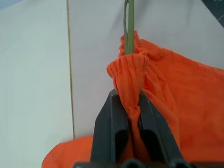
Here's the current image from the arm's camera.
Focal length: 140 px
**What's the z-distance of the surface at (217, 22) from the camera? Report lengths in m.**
Approximately 0.32m

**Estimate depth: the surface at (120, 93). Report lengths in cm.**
Approximately 7cm

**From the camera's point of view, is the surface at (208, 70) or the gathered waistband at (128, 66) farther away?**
The surface at (208, 70)

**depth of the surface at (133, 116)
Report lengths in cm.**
Approximately 7cm

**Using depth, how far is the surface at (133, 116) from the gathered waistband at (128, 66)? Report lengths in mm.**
Approximately 26mm

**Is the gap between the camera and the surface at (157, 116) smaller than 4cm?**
No

